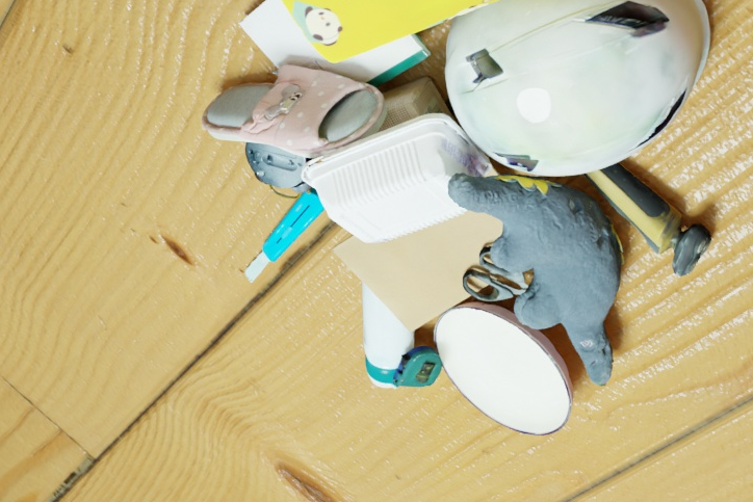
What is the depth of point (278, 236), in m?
1.222
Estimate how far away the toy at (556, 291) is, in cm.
102.3
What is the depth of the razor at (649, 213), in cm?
100.5
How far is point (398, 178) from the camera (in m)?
0.958
